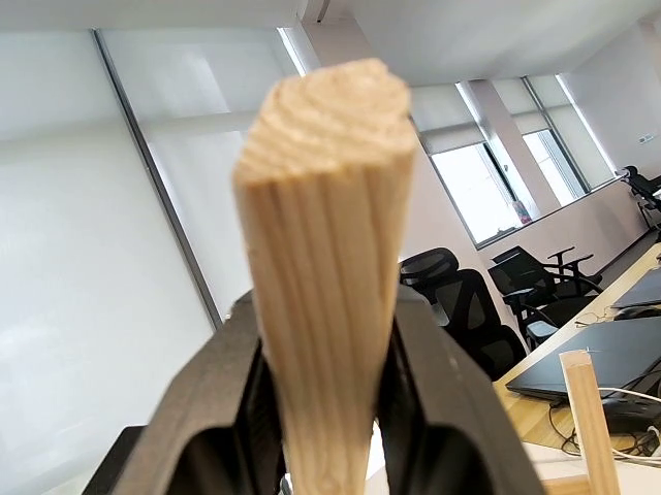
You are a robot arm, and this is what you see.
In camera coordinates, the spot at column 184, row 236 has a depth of 160.4 centimetres.
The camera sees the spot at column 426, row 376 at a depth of 6.1 centimetres.
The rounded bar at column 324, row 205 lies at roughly 5.1 centimetres from the camera.
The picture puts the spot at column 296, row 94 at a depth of 6.1 centimetres.
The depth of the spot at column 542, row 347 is 87.4 centimetres.
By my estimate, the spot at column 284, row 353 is 6.4 centimetres from the camera.
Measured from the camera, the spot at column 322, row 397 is 6.9 centimetres away.
